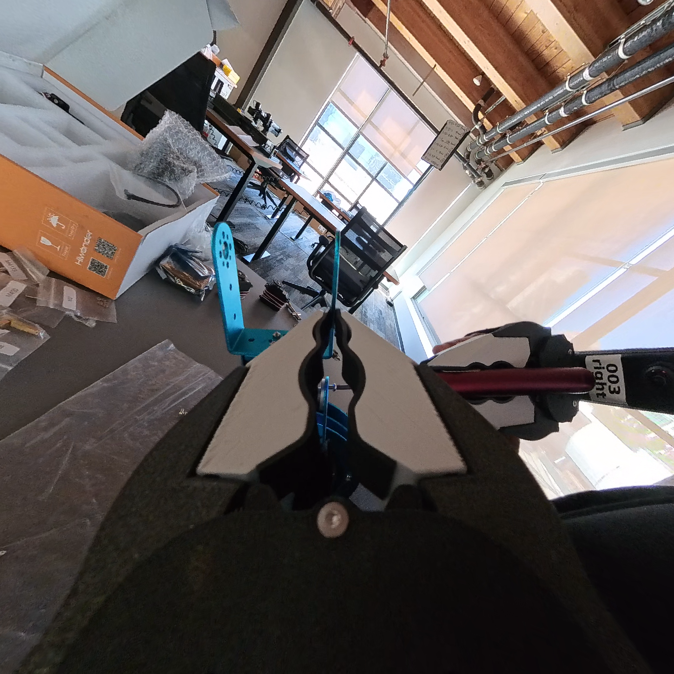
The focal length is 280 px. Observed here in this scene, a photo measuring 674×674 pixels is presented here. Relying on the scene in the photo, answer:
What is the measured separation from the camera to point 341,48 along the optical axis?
4.868 metres

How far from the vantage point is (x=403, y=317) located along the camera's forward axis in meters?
4.592

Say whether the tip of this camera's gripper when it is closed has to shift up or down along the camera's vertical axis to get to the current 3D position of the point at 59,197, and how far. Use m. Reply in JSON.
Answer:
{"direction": "up", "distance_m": 0.112}

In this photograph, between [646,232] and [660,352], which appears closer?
[660,352]

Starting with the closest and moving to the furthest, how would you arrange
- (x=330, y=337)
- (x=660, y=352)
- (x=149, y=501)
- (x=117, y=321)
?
(x=149, y=501) < (x=330, y=337) < (x=660, y=352) < (x=117, y=321)

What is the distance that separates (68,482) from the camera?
18.9 centimetres

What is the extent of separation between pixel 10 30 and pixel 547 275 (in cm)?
301.9

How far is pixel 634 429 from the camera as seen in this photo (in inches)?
58.06

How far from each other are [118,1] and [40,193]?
37.2 cm

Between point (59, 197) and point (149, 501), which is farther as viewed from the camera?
point (59, 197)

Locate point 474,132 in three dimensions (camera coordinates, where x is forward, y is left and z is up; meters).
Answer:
(4.806, -2.342, 3.481)

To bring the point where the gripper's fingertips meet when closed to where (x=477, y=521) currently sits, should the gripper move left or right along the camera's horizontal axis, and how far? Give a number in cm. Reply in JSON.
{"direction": "right", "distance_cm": 2.7}

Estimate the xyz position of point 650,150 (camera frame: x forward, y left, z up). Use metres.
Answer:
(2.286, -2.536, 1.511)

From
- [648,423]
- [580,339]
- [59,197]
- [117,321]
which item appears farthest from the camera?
[580,339]

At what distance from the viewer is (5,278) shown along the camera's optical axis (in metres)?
0.251

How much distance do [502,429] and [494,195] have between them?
5781mm

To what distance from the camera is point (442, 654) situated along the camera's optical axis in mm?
38

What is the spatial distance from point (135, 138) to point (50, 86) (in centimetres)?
11.3

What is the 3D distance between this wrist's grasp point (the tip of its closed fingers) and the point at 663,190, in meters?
3.114

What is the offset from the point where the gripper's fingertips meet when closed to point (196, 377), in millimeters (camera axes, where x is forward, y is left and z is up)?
(165, 157, -60)

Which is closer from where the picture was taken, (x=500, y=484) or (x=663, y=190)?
(x=500, y=484)

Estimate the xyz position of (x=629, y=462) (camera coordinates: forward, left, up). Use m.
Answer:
(1.400, -1.448, -0.623)

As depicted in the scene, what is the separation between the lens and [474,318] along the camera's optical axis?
2923 mm

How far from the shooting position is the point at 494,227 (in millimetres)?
3971

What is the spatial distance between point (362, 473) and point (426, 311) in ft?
13.864

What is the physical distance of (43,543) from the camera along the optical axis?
16.4cm

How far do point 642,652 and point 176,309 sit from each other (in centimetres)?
48.9
